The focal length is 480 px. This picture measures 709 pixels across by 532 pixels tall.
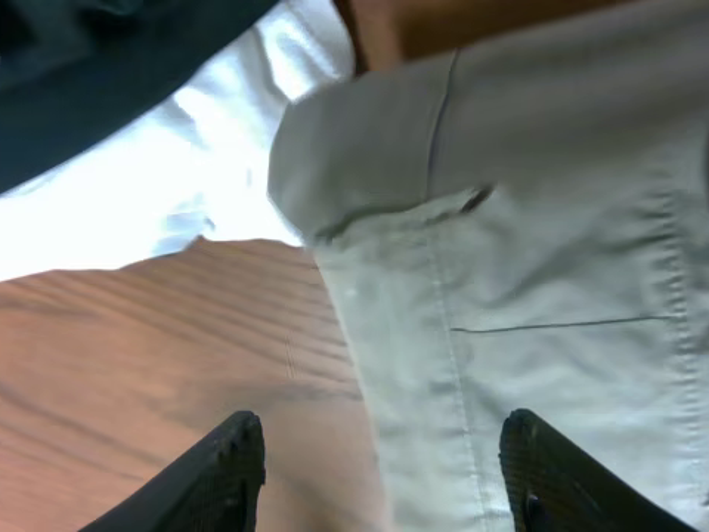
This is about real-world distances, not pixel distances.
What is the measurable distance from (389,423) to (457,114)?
12.3 centimetres

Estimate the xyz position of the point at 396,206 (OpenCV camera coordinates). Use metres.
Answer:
(0.014, -0.020, 0.158)

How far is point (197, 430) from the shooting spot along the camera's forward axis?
0.23 meters

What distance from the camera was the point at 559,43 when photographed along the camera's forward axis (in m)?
0.15

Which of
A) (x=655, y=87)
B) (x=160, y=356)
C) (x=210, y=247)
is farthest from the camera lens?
(x=160, y=356)

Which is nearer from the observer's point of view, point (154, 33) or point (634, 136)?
point (154, 33)

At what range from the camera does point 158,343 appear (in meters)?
0.23

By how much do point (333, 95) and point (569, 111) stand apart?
7.3 centimetres

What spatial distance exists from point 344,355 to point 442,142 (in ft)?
0.32

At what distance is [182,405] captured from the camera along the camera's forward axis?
0.765 feet

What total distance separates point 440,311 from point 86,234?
11.7 cm

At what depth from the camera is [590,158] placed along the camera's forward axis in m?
0.14

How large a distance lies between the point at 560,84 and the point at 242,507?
141 mm

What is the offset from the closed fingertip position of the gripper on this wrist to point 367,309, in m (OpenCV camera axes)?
(0.000, -0.018, 0.080)

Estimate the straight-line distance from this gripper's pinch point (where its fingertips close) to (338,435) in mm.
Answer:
127

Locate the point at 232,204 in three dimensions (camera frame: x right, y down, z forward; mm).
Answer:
(-45, -23, 180)

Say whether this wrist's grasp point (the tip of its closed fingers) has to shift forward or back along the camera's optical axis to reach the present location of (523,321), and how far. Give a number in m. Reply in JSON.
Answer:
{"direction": "forward", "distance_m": 0.064}

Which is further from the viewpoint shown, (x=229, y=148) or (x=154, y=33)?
(x=229, y=148)

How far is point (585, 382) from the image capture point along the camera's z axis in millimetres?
156

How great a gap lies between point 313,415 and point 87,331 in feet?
0.38

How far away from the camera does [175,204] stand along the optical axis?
16.1cm

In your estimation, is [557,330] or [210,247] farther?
[210,247]

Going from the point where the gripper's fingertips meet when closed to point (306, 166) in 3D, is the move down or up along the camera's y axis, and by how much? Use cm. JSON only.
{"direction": "up", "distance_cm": 6.6}

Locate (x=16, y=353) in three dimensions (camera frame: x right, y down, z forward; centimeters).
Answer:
(-17.2, 4.5, 25.3)

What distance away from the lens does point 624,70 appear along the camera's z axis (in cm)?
14.0

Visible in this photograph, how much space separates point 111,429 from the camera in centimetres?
25.0

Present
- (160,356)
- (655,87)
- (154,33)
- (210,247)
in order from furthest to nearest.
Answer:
(160,356) → (210,247) → (655,87) → (154,33)
